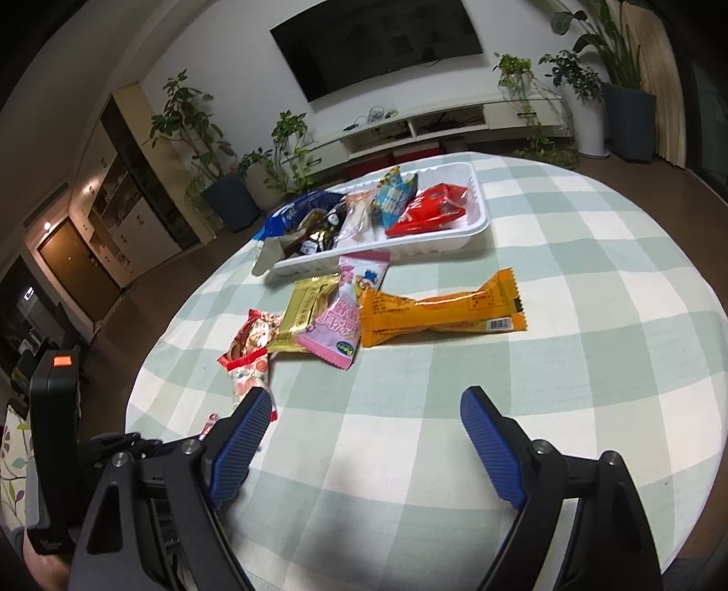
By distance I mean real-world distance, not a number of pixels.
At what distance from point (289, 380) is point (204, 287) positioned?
31.4 cm

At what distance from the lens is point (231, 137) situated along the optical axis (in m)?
1.86

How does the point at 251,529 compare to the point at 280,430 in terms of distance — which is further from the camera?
the point at 280,430

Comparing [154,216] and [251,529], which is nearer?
[251,529]

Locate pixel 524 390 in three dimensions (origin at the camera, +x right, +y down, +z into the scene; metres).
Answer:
(0.093, 0.044, 0.139)

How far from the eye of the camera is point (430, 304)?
0.18 metres

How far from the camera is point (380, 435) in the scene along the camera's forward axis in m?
0.16

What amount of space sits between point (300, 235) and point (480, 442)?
0.28 metres

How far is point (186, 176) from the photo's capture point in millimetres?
2205

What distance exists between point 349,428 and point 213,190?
2454 millimetres

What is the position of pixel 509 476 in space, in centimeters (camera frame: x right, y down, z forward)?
(4.4, 4.9, 6.6)

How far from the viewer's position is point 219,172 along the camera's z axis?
1.99 meters

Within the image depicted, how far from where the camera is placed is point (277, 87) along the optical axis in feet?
5.04

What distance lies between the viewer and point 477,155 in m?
0.41

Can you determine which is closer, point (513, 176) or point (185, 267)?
point (513, 176)

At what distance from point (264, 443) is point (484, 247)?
24.7 cm

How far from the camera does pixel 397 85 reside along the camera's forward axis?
1.45 m

